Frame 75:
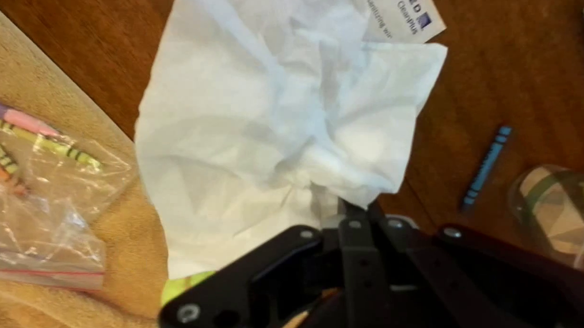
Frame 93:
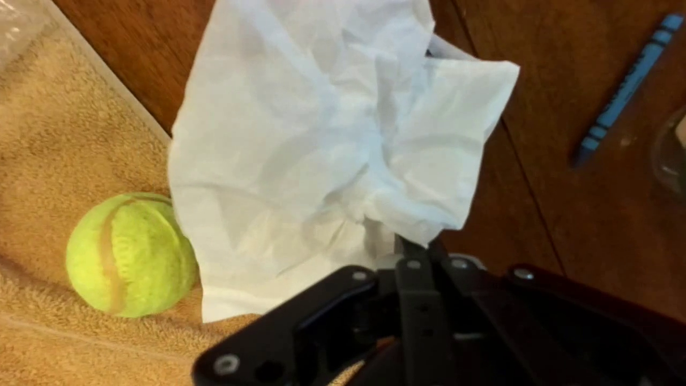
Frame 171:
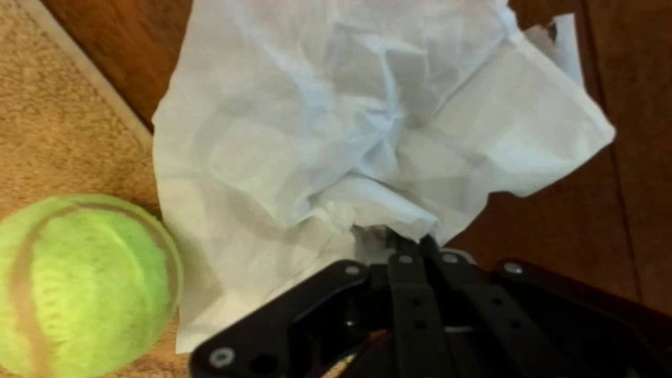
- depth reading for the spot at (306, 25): 123mm
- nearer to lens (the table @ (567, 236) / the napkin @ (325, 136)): The napkin
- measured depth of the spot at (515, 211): 166mm
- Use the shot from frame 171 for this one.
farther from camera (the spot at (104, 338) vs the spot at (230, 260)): The spot at (230, 260)
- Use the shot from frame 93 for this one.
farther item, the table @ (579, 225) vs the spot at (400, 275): The table @ (579, 225)
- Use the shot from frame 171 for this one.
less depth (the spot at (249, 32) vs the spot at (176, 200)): The spot at (249, 32)
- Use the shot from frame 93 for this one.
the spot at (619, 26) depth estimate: 192mm
